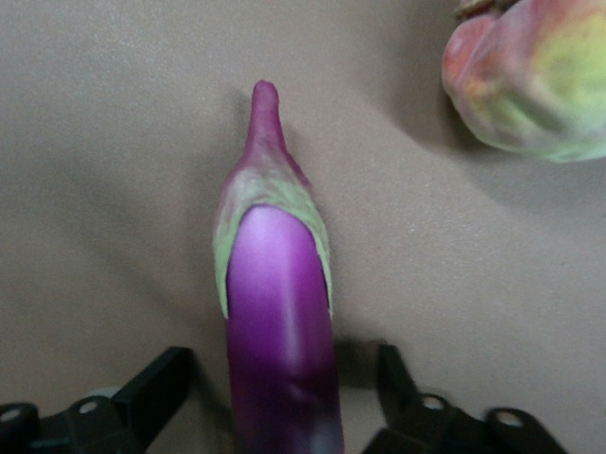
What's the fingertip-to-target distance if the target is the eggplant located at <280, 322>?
0.074 metres
